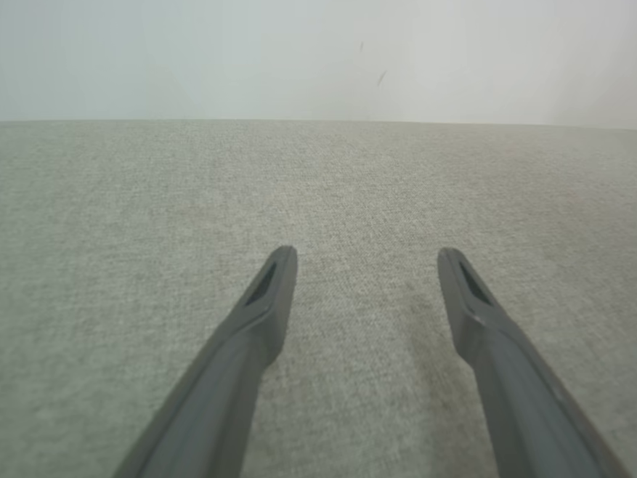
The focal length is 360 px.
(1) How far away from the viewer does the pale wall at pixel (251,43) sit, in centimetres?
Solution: The depth is 38.4 centimetres.
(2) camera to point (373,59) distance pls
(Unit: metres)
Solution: 0.425 metres, roughly.
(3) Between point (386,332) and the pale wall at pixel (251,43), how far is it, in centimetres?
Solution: Looks like 38.4 centimetres.
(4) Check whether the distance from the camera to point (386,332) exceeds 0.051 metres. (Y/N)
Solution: Y
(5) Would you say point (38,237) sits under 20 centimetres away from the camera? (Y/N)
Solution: Y
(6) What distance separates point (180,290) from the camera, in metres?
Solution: The depth is 0.109 metres.
